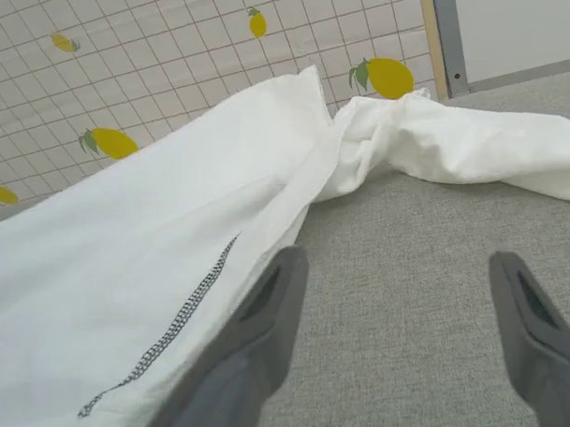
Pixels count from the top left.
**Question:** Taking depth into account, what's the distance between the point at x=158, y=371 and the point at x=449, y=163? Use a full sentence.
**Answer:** The vector from the point at x=158, y=371 to the point at x=449, y=163 has a length of 17.9 cm.

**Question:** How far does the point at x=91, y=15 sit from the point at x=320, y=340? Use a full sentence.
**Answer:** distance from the point at x=320, y=340 to the point at x=91, y=15 is roughly 86.9 cm

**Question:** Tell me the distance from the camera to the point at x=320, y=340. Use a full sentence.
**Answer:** Seen from the camera, the point at x=320, y=340 lies at a depth of 20.7 cm.

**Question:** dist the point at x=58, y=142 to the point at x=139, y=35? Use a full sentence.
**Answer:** The Euclidean distance from the point at x=58, y=142 to the point at x=139, y=35 measures 32.8 cm.

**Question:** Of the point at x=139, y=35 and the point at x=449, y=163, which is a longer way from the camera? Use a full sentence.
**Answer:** Comparing the point at x=449, y=163 and the point at x=139, y=35, the more distant object is the point at x=139, y=35.

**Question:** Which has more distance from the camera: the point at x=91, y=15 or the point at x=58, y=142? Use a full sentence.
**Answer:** Of the point at x=58, y=142 and the point at x=91, y=15, the one with the larger depth is the point at x=58, y=142.

